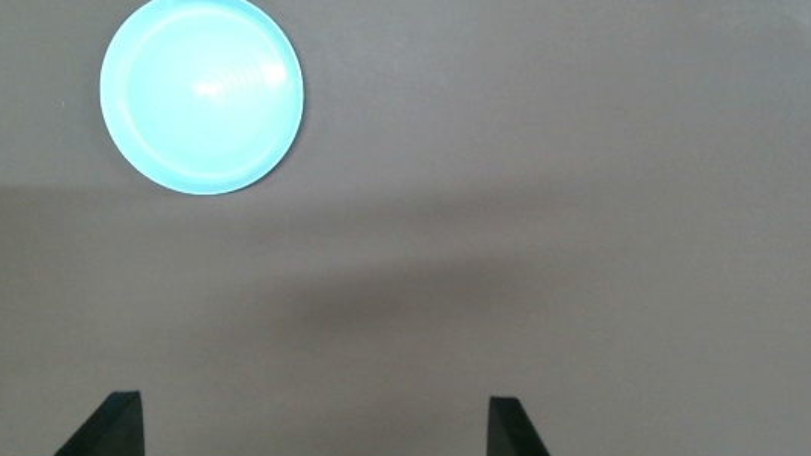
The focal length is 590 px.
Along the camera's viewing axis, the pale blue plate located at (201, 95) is 547 mm out.
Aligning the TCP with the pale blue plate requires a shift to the left.
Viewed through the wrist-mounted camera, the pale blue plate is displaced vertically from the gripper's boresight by 109 mm up.
